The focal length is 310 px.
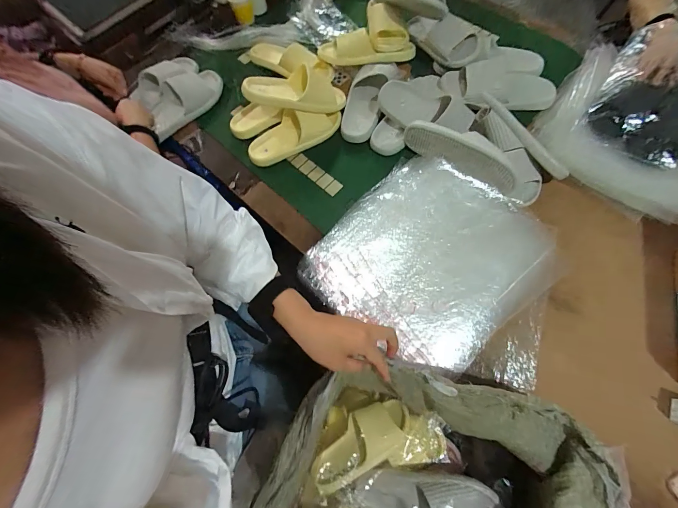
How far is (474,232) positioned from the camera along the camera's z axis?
658mm

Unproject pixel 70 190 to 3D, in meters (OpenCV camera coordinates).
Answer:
(-0.166, -0.039, 0.190)

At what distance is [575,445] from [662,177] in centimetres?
58.2

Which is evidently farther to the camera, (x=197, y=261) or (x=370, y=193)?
(x=370, y=193)

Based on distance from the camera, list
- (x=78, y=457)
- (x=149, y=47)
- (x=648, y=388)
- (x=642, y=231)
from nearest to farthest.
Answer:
(x=78, y=457)
(x=648, y=388)
(x=642, y=231)
(x=149, y=47)

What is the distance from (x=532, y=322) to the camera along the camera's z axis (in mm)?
608

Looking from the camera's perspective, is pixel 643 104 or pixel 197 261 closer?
pixel 197 261

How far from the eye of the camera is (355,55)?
0.791 metres

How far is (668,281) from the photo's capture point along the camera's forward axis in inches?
24.81

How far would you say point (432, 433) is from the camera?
0.665 metres

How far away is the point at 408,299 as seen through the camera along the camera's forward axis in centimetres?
62.5

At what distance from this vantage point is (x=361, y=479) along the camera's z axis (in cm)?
61.9

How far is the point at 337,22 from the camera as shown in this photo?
87.5 centimetres

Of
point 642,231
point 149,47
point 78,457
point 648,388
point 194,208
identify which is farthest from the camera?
point 149,47

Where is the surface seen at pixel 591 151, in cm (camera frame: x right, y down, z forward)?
(56.7, -23.1, 69.1)

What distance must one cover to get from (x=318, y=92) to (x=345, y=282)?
46.9 centimetres

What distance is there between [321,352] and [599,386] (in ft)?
1.932

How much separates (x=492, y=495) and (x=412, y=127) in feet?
2.449

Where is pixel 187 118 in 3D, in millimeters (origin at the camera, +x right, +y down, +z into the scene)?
(-407, -362, 824)

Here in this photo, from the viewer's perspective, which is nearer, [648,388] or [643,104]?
[648,388]

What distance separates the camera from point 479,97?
717 millimetres

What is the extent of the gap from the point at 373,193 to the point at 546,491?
62.0 cm

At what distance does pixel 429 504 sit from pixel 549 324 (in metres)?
0.431
